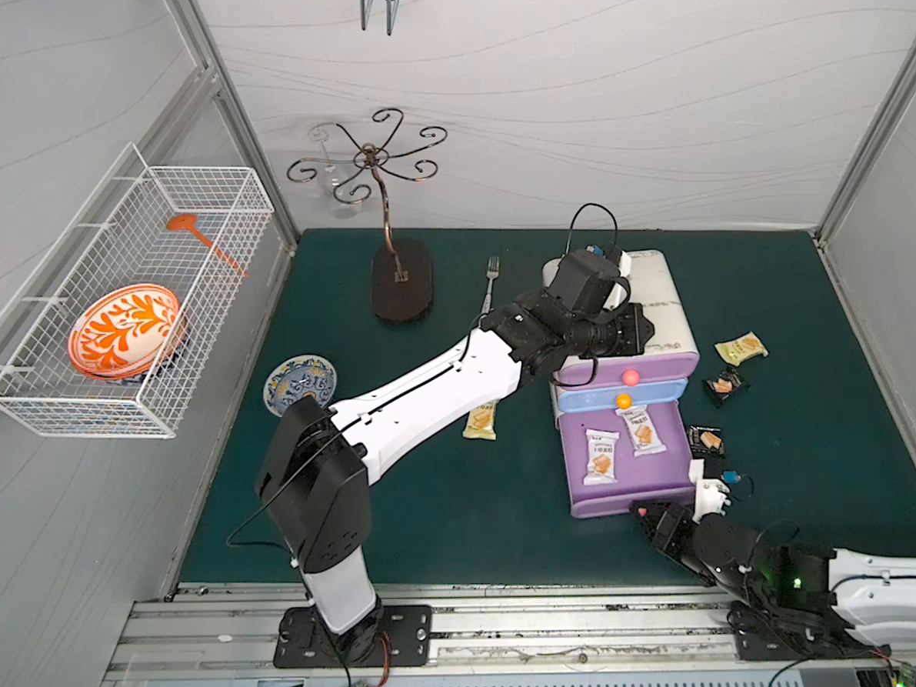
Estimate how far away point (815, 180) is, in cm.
116.1
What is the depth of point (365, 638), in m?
0.659
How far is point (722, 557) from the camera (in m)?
0.623
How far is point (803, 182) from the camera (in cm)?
116.5
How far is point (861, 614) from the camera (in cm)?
58.2
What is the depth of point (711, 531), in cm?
64.9
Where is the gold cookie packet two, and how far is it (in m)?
(736, 351), 1.031 m
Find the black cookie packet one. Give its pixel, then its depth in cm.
(717, 391), 98.4 cm
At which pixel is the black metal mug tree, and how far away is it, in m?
(401, 276), 1.129 m
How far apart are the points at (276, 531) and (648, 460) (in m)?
0.588
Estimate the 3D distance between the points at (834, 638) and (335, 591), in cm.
56.0
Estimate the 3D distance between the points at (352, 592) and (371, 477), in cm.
24.8
